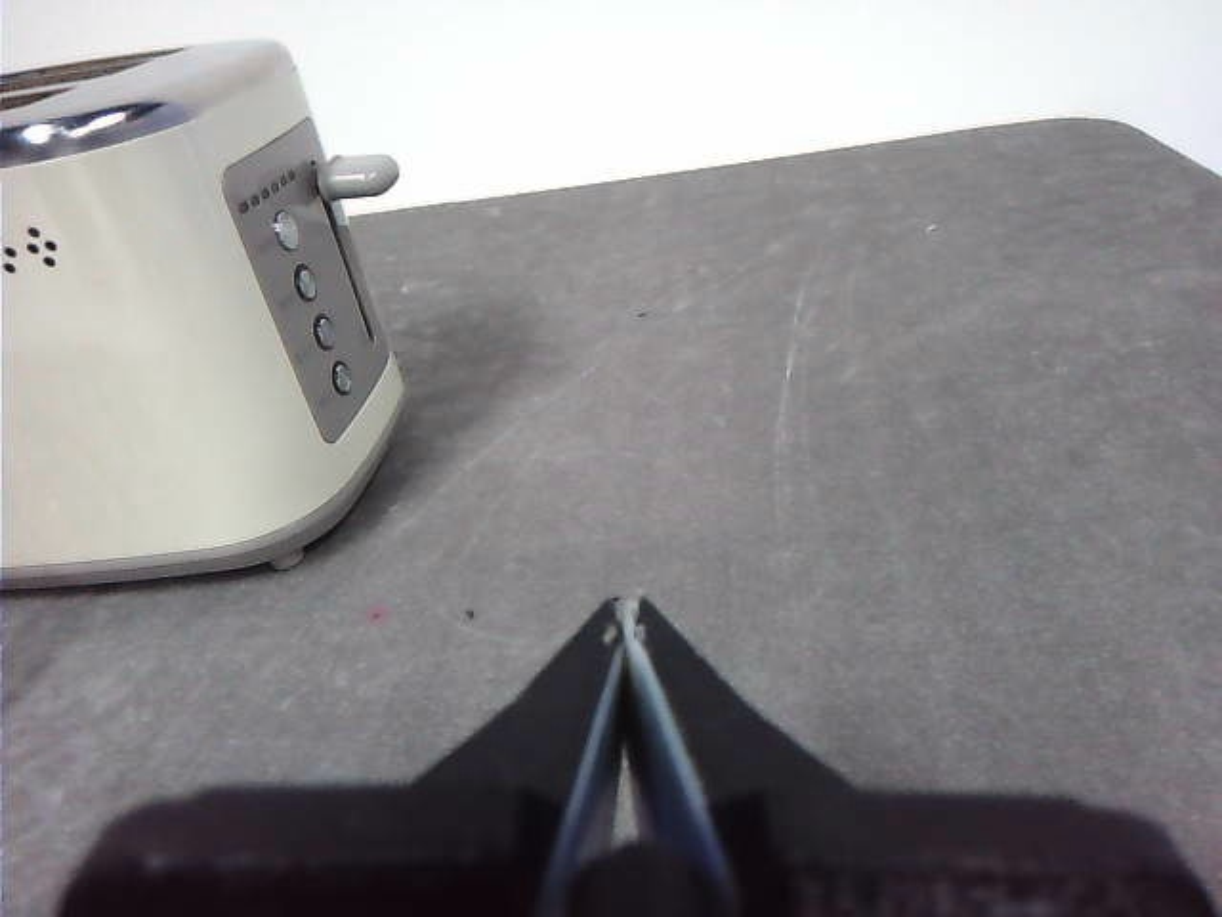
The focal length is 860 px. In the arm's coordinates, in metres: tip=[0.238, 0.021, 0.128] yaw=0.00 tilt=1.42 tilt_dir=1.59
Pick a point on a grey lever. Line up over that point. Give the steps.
Grey lever: pixel (358, 176)
Going straight down, the gripper lands: below the image
Offset right in the image ≈ -0.107 m
Offset up in the image ≈ 0.260 m
Image right, in the arm's axes = (cos(yaw), sin(yaw)) = (cos(0.00), sin(0.00)) = (1.000, 0.000)
Image up, in the arm's axes = (-sin(yaw), cos(yaw)) = (0.000, 1.000)
Move = offset right × image right + offset up × image up = -0.107 × (1.000, 0.000) + 0.260 × (0.000, 1.000) = (-0.107, 0.260) m
Target = tip + move = (0.238, 0.021) + (-0.107, 0.260) = (0.131, 0.281) m
Distance to move = √((-0.107)² + 0.260²) = 0.281 m
Lined up already (within 0.02 m)? 0.281 ≥ 0.02, so no
